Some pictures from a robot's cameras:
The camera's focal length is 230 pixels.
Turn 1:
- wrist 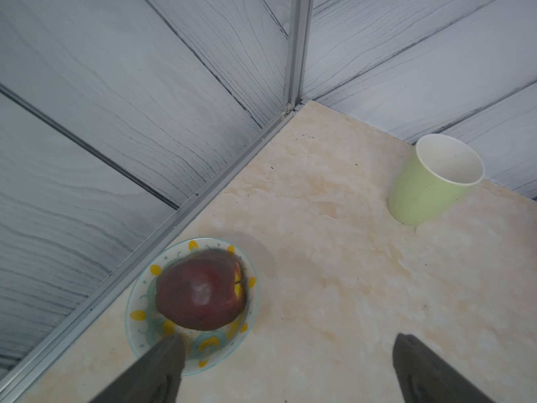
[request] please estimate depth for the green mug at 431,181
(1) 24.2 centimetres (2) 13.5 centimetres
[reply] 1
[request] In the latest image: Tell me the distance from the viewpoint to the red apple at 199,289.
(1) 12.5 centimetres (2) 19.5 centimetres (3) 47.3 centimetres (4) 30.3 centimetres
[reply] 2
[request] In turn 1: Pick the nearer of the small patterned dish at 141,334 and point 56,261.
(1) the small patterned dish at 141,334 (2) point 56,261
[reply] 1
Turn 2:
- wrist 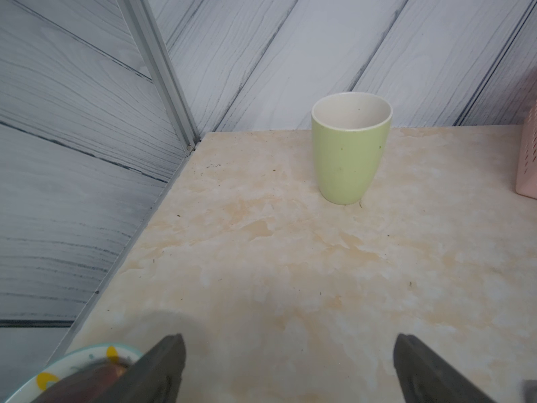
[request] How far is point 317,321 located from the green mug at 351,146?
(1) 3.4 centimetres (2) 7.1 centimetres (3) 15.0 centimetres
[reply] 3
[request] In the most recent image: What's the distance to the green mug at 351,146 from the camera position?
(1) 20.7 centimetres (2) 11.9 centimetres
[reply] 1
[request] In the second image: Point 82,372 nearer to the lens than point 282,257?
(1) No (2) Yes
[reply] 2
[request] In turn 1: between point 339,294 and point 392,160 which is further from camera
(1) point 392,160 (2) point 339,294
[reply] 1
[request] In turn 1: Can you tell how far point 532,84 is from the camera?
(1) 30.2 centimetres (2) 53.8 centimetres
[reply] 1
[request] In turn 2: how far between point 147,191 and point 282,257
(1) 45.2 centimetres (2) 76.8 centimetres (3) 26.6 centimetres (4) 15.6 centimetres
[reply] 3
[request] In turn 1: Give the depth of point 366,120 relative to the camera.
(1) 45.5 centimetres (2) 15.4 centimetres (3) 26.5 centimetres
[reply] 1
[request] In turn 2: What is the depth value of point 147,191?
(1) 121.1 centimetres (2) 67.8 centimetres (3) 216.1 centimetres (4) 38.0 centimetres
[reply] 4
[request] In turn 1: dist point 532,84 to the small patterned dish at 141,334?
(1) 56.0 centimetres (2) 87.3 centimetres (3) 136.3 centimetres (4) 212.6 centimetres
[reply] 1
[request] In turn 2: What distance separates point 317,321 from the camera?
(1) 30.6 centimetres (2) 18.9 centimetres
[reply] 2
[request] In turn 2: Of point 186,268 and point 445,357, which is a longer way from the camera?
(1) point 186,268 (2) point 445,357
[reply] 1
